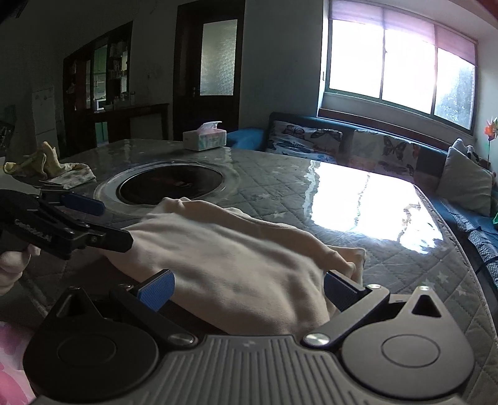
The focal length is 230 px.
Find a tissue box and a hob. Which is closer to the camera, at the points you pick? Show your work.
Tissue box: at (204, 140), depth ≈ 67.6 cm
Hob: at (171, 184), depth ≈ 45.8 cm
Depths: 45.8 < 67.6
Closer to the camera: hob
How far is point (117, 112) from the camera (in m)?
2.163
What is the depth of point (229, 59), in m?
2.241
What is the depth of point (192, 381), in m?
0.039
